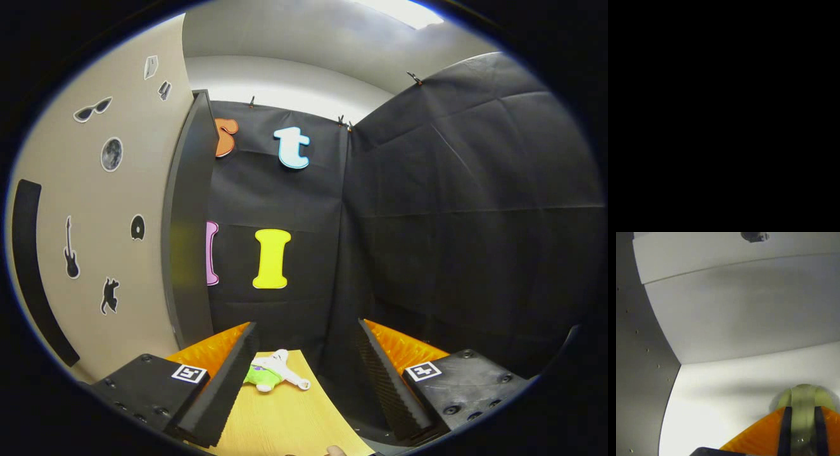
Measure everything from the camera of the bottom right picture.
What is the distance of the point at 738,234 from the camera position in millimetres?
188

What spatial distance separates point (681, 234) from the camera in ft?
0.64

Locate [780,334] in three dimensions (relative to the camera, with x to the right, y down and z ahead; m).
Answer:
(0.077, -0.016, 0.266)

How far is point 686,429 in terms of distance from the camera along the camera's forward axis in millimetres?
214

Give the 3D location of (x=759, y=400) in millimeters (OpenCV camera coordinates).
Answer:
(34, 81, 221)

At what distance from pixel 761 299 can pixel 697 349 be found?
13.8 centimetres

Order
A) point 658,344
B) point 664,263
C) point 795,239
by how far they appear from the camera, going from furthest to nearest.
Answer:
point 658,344
point 664,263
point 795,239

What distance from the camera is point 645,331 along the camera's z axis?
0.25 m

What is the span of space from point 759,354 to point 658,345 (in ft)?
0.53

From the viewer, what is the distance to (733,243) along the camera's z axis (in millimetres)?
196

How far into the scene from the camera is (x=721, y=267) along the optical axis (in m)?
0.22

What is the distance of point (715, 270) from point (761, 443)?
0.21 meters

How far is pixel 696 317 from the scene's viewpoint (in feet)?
0.87

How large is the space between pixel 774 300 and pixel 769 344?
7.9 centimetres

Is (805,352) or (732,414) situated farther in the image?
(805,352)

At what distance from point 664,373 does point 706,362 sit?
0.08 meters

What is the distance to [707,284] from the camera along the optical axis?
23.3 centimetres

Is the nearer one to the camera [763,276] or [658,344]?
[763,276]

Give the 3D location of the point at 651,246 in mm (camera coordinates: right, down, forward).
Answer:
(-120, -137, 209)

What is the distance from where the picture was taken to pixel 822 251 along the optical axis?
182 mm

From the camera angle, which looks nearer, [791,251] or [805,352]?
[791,251]

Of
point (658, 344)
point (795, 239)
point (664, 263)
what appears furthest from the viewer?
point (658, 344)
